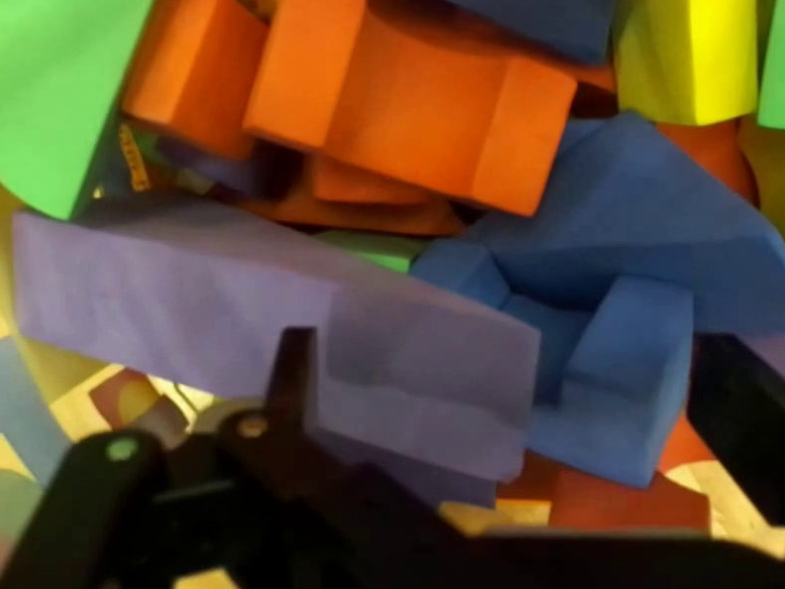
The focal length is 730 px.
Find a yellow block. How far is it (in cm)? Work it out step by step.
Pixel: (686, 48)
Edges: (612, 52), (756, 46)
Span in pixels = sqrt((756 - 612)^2 + (52 - 46)^2) = 144 px
True span: about 3.9 cm
Distance = focal length * true span / span in pixels = 730 * 3.9 / 144 = 19.8 cm
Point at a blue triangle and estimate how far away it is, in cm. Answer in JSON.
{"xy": [672, 241], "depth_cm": 17.4}
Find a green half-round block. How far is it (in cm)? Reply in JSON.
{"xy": [47, 53], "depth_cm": 16.8}
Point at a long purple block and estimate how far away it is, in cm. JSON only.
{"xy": [185, 295], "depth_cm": 18.0}
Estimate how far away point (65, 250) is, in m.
0.19
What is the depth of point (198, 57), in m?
0.18
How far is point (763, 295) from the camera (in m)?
0.17
